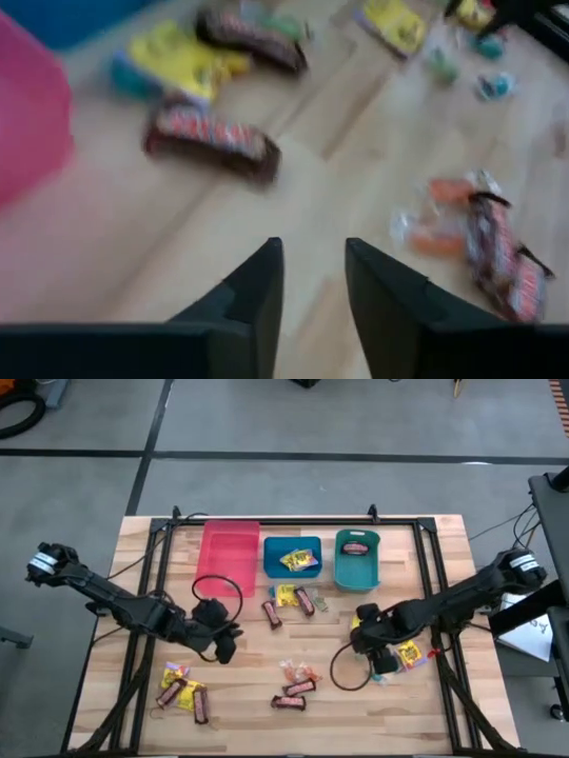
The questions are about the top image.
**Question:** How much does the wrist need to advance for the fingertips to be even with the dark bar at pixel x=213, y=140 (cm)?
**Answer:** 12.6 cm.

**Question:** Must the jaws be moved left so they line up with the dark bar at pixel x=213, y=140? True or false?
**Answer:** True.

